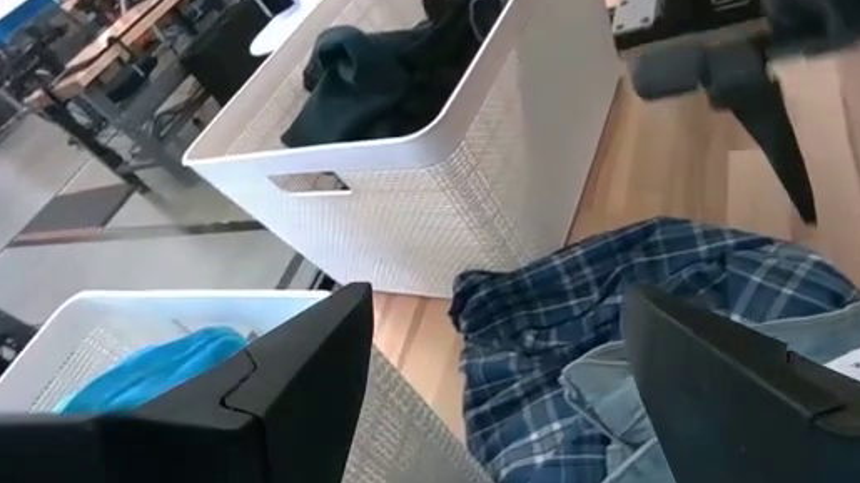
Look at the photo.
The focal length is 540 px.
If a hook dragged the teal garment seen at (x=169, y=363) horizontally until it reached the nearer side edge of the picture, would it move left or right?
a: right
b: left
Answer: b
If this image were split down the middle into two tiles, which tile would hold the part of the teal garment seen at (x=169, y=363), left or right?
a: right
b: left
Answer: b
